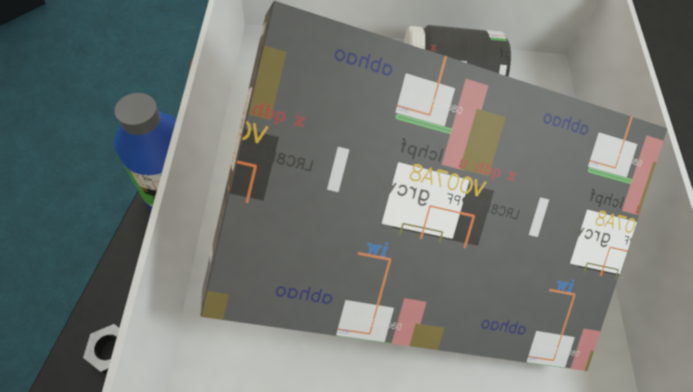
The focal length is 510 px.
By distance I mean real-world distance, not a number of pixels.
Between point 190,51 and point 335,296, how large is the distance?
1387 millimetres

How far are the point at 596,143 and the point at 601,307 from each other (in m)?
0.128

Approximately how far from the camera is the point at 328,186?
32.1cm

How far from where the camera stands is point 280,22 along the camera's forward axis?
11.65 inches

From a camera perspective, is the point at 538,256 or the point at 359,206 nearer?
the point at 359,206

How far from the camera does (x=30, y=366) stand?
1080 millimetres

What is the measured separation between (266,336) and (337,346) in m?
0.060

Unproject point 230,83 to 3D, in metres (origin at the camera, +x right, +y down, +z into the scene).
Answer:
(-0.126, -0.122, 0.550)

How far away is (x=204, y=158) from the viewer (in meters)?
0.467

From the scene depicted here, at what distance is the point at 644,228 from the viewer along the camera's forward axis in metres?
0.440

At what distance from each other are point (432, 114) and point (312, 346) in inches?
8.76

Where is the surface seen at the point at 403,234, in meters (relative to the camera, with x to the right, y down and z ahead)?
(0.038, 0.026, 0.339)

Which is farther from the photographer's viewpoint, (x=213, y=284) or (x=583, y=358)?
(x=583, y=358)

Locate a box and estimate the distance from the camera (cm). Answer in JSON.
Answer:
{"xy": [422, 200], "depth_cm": 33.8}

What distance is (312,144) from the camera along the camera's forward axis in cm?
31.3

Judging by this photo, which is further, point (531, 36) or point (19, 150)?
point (19, 150)

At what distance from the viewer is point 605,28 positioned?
0.532 m

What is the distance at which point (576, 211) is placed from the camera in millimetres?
370
